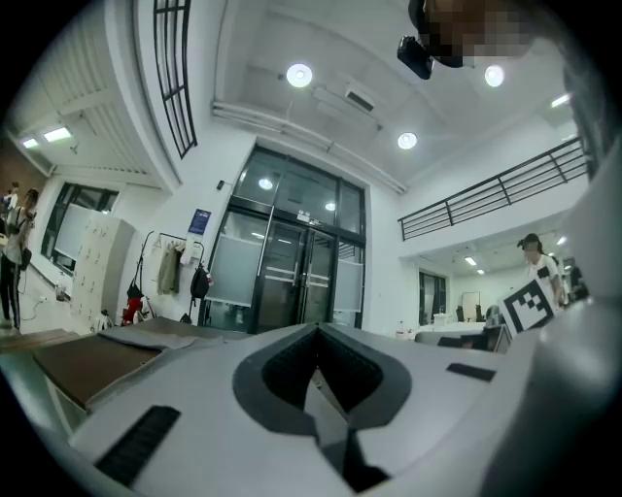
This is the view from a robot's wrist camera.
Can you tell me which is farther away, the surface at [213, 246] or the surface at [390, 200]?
The surface at [390, 200].
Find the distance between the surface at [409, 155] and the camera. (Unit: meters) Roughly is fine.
3.5m.
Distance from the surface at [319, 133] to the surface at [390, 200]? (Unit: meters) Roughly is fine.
3.0m.
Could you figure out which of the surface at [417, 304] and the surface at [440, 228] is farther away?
The surface at [417, 304].
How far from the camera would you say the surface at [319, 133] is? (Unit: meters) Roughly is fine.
3.5m.
